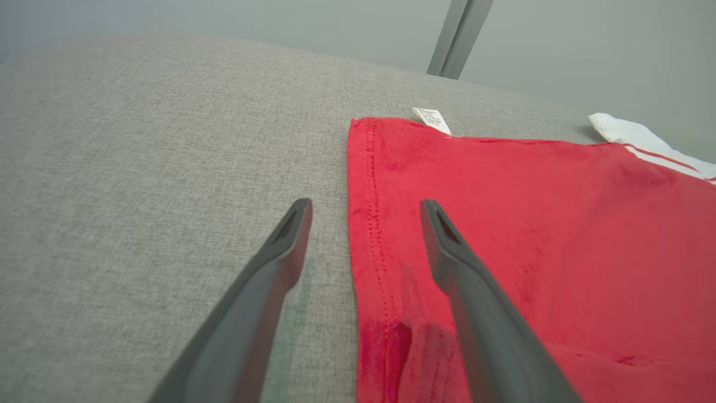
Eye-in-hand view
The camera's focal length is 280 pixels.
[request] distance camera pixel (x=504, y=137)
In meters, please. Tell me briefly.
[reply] The camera is separated from pixel (x=504, y=137) by 0.234 m.
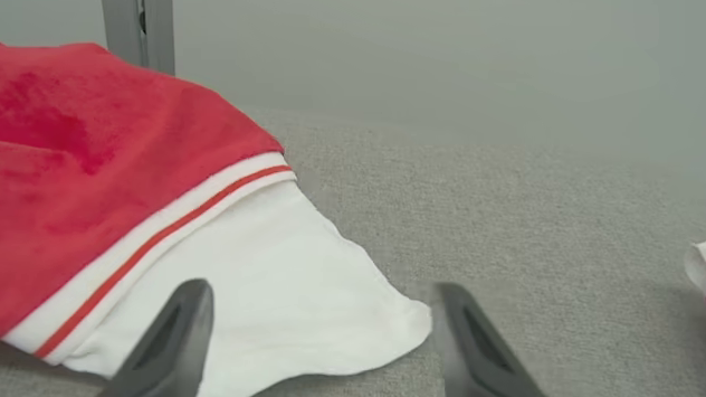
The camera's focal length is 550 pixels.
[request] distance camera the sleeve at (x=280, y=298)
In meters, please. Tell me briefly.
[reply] The camera is separated from the sleeve at (x=280, y=298) by 0.210 m.
